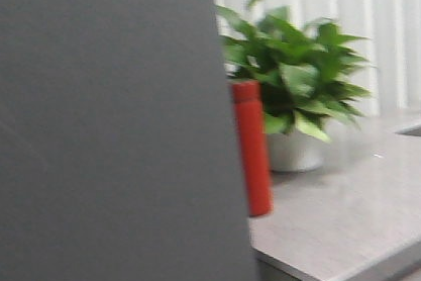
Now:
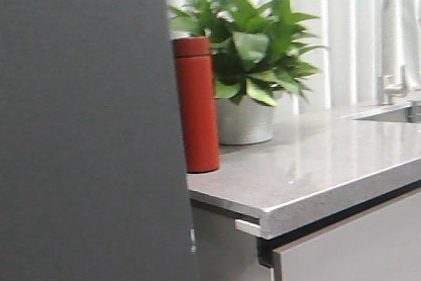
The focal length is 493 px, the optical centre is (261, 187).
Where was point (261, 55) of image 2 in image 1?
[310, 88]
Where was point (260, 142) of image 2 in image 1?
[311, 169]
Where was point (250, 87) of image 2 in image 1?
[300, 120]
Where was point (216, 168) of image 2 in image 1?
[271, 211]
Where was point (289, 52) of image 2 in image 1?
[337, 77]
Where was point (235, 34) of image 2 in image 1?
[282, 66]
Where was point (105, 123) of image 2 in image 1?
[170, 230]
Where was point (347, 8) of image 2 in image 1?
[394, 11]
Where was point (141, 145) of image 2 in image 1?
[205, 243]
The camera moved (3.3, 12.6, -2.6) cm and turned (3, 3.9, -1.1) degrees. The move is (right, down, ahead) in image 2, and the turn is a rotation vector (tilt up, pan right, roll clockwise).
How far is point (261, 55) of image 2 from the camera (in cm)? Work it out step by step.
In image 1: (310, 88)
Lens distortion: small
Corrected for the turn = (310, 88) rotated by (-3, -3.9, 1.1) degrees = (278, 116)
Shift in y = 116 - 55 = 61 px
Pixels from centre = 116 - 187 = -71 px
Depth = (focal length * move down - pixels from centre * move ahead) / shift = (493 * 12.6 - (-71) * (-2.6)) / 61 = (6211.8 - 184.6) / 61 = 6027.2 / 61 = 98.8 cm
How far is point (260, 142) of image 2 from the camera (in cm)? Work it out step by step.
In image 1: (311, 169)
Lens distortion: small
Corrected for the turn = (311, 169) rotated by (-3, -3.9, 1.1) degrees = (277, 195)
Shift in y = 195 - 142 = 53 px
Pixels from centre = 195 - 187 = 8 px
Depth = (focal length * move down - pixels from centre * move ahead) / shift = (493 * 12.6 - 8 * (-2.6)) / 53 = (6211.8 - (-20.8)) / 53 = 6232.6 / 53 = 117.6 cm
